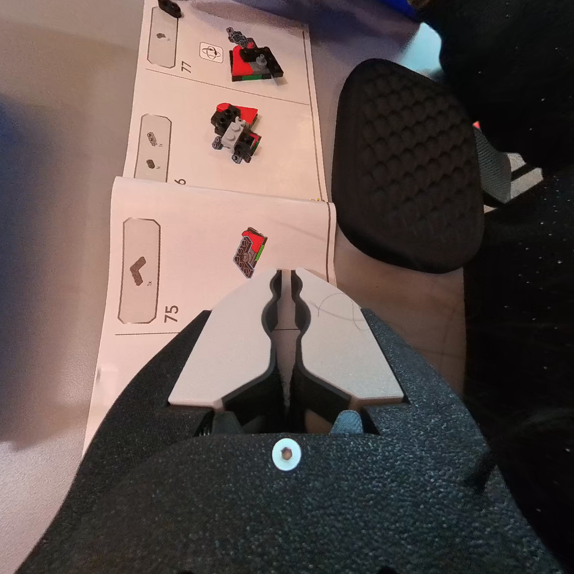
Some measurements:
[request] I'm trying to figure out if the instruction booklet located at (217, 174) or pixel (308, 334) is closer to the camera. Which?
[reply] Pixel (308, 334).
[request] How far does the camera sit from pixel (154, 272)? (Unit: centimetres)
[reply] Approximately 13 centimetres.
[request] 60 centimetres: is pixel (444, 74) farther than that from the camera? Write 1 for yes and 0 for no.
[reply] 0
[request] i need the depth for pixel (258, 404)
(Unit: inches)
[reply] Approximately 3 inches.
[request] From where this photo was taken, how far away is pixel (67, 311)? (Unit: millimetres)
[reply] Approximately 116 millimetres.
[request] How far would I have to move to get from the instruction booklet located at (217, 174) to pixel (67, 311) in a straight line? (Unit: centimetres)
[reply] Approximately 11 centimetres.
